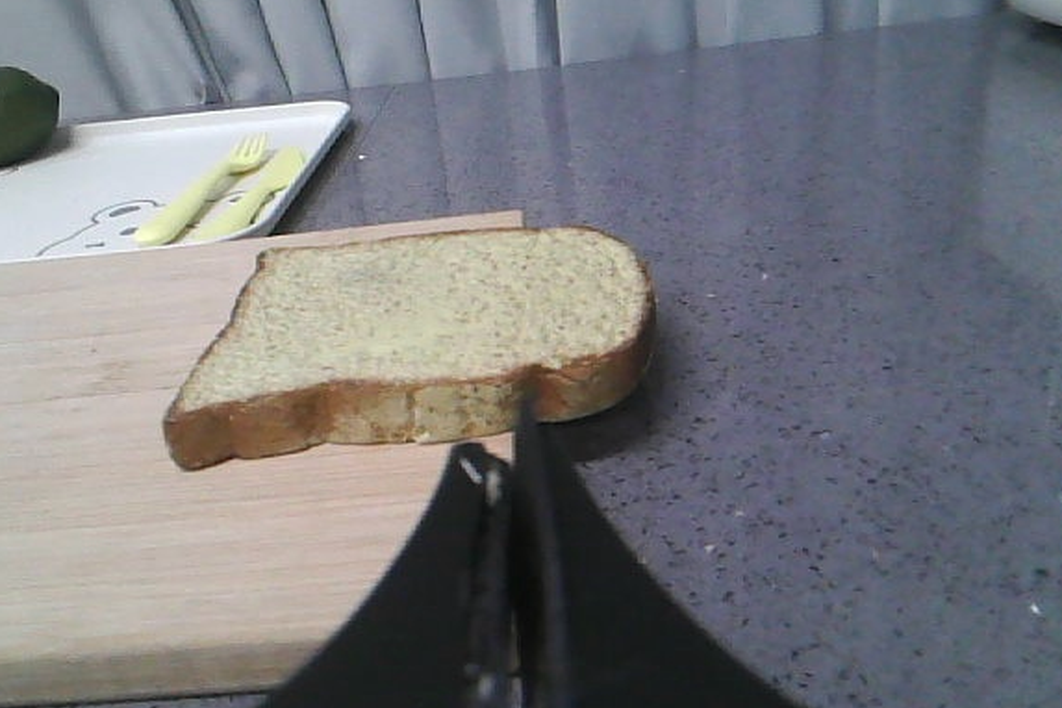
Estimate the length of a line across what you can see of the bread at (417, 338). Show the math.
Physical size ≈ 13.9 cm
Opposite edges: (197, 363), (654, 312)
Apparent size = √((654 − 197)² + (363 − 312)²) = 460 px
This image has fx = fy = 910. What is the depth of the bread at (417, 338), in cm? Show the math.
Distance from the camera = focal length × physical size / apparent size = 910 × 13.9 / 460 = 27.5 cm
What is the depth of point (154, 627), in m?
0.206
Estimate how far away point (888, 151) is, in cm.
47.1
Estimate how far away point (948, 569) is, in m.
0.212
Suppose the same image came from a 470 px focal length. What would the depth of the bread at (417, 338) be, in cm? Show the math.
Distance from the camera = focal length × physical size / apparent size = 470 × 13.9 / 460 = 14.2 cm
